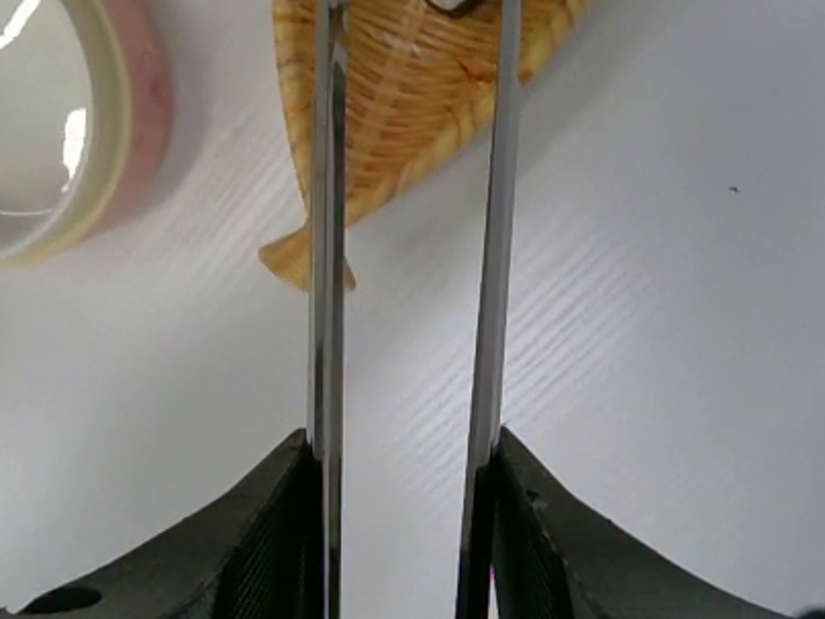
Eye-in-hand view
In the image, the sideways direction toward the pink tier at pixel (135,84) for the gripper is left.
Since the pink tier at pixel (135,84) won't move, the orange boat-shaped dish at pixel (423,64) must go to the left in the image to meet it.
